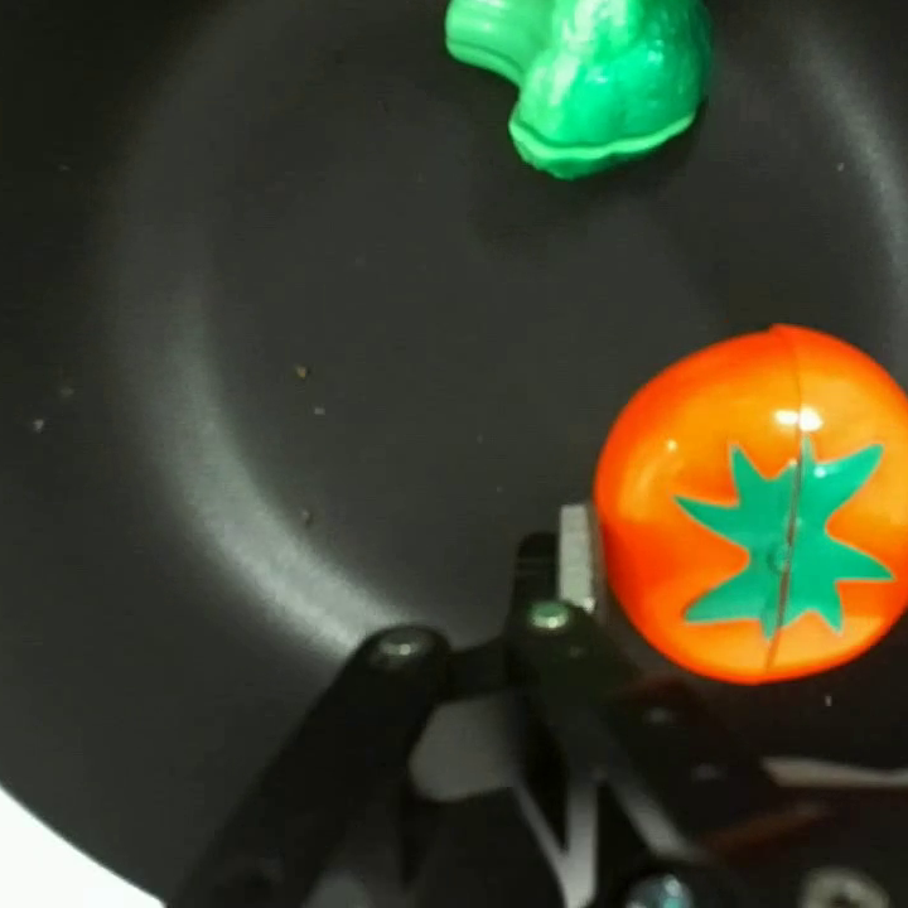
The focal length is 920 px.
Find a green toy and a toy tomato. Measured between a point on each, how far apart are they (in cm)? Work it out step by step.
Green toy: at (607, 58), depth ≈ 19.9 cm
Toy tomato: at (764, 483), depth ≈ 14.1 cm
Offset across the image ≈ 9.2 cm
Depth offset = 19.9 - 14.1 = 5.8 cm
Total distance = sqrt(offset across the image^2 + depth offset^2) = sqrt(9.2^2 + 5.8^2) = 10.9 cm
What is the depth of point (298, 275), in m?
0.250
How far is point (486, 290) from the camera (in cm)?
24.9
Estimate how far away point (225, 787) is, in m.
0.215
